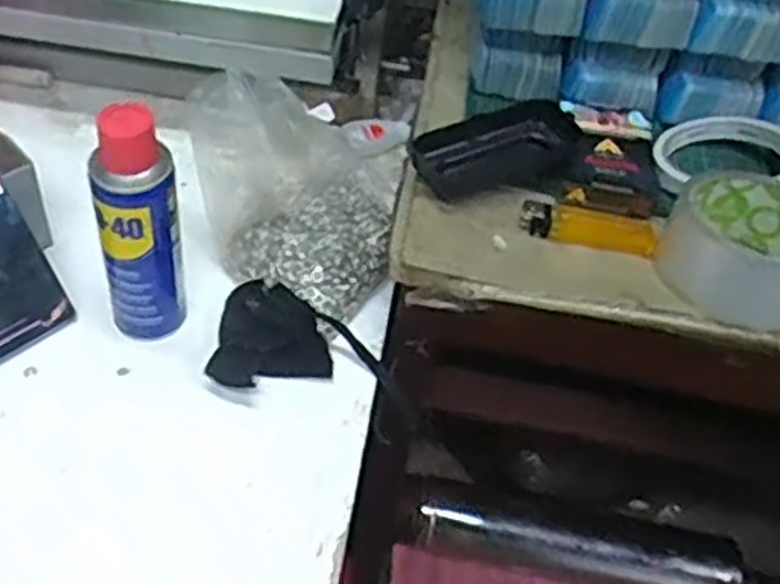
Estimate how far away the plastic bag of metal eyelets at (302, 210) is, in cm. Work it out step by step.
Edge pixels: (213, 75), (348, 321)
True span ≈ 19.9 cm
Span in pixels = √((348 - 213)² + (321 - 75)²) = 281 px
Focal length ≈ 870 px
Distance = focal length × true span / span in pixels = 870 × 19.9 / 281 = 61.6 cm
